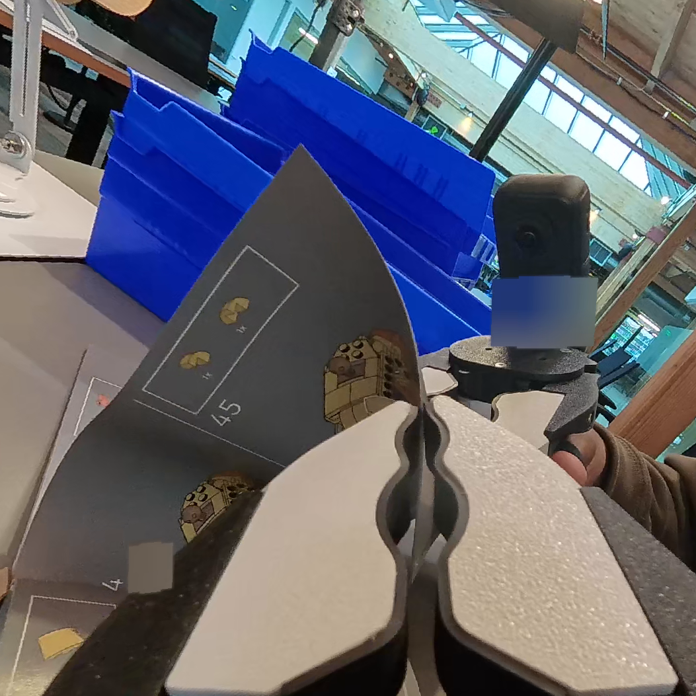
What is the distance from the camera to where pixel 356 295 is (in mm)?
142

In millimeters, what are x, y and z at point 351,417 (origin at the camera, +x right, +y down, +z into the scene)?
(2, 21, 150)

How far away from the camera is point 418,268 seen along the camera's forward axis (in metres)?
0.541

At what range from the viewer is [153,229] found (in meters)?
0.401

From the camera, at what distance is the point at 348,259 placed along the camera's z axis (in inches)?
5.51

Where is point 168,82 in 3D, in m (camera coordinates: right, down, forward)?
(-0.746, -1.118, 2.750)

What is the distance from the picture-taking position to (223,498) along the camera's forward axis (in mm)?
169

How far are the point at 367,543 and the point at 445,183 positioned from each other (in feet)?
1.656

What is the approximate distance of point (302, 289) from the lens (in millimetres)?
144

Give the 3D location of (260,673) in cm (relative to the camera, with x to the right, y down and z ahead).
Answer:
(-1.1, 4.0, 6.1)

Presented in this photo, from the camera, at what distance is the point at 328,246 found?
0.459 feet

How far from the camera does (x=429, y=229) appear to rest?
0.551m

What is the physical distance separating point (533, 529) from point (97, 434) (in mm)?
127

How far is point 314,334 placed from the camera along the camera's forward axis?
14.6 centimetres
